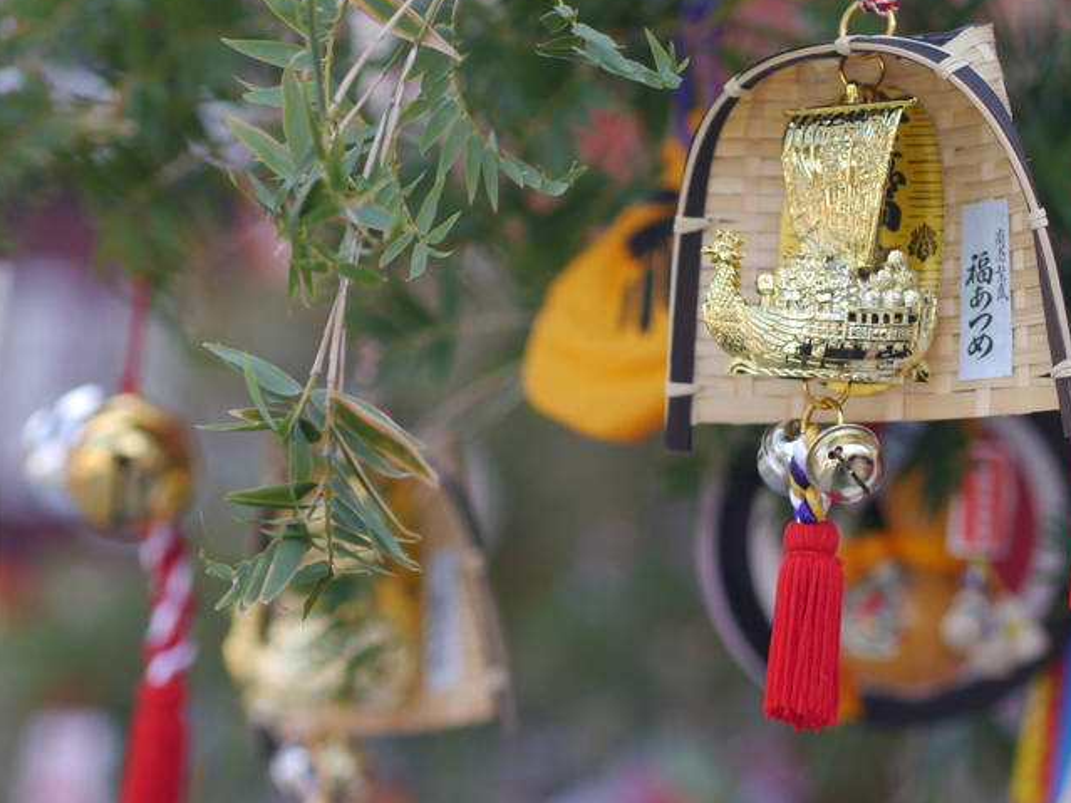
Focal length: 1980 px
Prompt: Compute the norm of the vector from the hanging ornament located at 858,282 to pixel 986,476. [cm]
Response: 17.4 centimetres

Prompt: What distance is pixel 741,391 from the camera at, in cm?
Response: 39.3 centimetres

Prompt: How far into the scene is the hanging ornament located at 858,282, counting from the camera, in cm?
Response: 37.4 centimetres

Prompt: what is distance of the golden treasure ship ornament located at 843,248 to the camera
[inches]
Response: 14.8 inches

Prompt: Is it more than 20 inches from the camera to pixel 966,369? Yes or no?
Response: no

